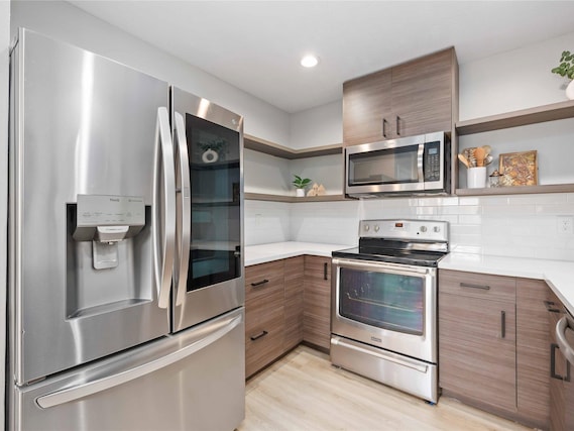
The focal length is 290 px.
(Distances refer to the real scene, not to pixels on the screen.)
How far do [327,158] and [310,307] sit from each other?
1534 millimetres

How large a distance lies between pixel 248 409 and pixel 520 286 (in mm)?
1746

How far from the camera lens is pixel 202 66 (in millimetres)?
2310

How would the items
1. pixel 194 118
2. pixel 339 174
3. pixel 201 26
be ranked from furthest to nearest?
pixel 339 174 → pixel 201 26 → pixel 194 118

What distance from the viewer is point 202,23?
1803mm

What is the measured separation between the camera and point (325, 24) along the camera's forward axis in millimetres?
1814

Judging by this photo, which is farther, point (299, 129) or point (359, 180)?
point (299, 129)

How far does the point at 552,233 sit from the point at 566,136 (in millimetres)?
654

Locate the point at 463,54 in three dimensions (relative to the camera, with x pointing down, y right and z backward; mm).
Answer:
(-1196, 1308, -2153)

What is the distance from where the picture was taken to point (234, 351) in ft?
5.05

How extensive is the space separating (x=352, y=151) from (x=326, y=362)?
5.76 feet

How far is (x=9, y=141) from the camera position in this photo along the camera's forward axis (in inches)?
35.9

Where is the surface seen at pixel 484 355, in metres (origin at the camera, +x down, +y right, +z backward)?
(0.82, 1.16, -1.71)

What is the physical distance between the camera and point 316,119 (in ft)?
10.4

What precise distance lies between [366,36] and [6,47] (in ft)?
6.11

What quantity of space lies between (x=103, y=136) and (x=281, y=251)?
5.30 ft

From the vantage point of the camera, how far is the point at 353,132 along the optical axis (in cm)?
250

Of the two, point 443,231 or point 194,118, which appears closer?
point 194,118

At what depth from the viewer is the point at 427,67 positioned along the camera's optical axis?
216cm

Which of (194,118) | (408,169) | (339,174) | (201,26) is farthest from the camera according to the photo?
(339,174)

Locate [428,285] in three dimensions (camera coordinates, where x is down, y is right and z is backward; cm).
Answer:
(44, 90, -185)

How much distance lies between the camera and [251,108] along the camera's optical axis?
284cm

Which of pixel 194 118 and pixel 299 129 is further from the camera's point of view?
pixel 299 129
